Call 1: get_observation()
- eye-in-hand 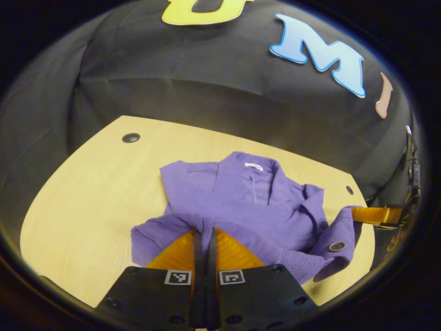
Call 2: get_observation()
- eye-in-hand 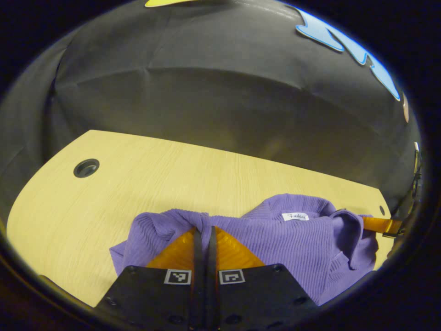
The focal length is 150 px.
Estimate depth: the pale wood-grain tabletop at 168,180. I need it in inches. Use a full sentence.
The pale wood-grain tabletop at 168,180 has a depth from the camera of 8.2 inches.
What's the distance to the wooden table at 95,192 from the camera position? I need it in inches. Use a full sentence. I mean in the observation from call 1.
As far as I can tell, the wooden table at 95,192 is 8.4 inches from the camera.
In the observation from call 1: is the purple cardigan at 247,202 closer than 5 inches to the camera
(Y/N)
N
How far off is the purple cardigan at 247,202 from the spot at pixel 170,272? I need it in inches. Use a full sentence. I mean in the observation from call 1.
The vector from the spot at pixel 170,272 to the purple cardigan at 247,202 has a length of 9.6 inches.
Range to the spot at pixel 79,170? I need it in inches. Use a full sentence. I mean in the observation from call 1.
The camera is separated from the spot at pixel 79,170 by 9.3 inches.
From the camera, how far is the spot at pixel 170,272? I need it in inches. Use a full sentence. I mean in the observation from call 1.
The range from the camera to the spot at pixel 170,272 is 2.2 inches.
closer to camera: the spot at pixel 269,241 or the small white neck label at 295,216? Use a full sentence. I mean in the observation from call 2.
Between the spot at pixel 269,241 and the small white neck label at 295,216, the one more in the foreground is the spot at pixel 269,241.
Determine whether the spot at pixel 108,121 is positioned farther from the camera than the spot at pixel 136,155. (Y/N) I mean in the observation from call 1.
Y
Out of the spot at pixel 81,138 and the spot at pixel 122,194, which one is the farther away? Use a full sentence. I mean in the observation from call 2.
Between the spot at pixel 122,194 and the spot at pixel 81,138, the one that lies farther from the camera is the spot at pixel 81,138.
